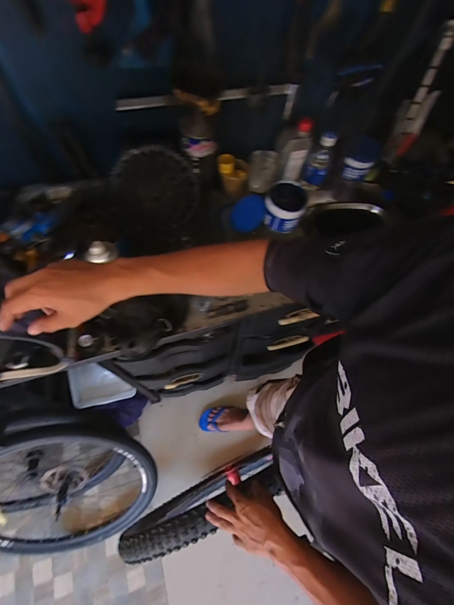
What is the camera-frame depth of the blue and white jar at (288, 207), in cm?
75.1
